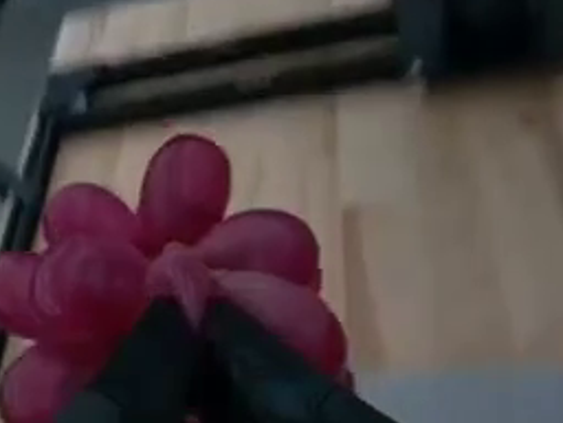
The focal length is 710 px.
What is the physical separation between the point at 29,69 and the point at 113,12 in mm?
1800

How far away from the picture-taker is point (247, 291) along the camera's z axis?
0.113 metres

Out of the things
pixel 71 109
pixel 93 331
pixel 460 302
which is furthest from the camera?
pixel 71 109

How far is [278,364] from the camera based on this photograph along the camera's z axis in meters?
0.082

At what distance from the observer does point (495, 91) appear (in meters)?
0.572

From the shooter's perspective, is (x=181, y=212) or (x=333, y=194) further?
(x=333, y=194)

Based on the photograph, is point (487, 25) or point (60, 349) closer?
point (60, 349)

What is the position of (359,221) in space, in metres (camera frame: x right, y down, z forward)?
(0.051, 0.007, 0.522)

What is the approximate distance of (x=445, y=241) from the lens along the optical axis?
1.634 ft

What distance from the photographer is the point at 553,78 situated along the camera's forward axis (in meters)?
0.569

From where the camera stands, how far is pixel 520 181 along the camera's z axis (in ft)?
1.698

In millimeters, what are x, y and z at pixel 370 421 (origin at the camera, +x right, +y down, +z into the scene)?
(8, 20, 71)

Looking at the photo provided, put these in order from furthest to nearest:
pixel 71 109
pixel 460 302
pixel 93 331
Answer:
pixel 71 109 → pixel 460 302 → pixel 93 331

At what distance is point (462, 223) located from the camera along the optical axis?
19.85 inches

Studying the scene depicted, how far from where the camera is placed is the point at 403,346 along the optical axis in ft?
1.496

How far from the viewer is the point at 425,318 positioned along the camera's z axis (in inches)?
18.33

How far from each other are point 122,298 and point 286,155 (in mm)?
466

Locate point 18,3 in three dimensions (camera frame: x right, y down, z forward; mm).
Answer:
(-1033, -826, 2673)

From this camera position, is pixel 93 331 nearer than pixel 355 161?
Yes

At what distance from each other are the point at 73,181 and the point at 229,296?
1.740 ft

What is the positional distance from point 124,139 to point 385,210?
0.804 ft

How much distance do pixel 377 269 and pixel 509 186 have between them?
0.106m

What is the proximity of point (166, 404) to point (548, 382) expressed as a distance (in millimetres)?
398
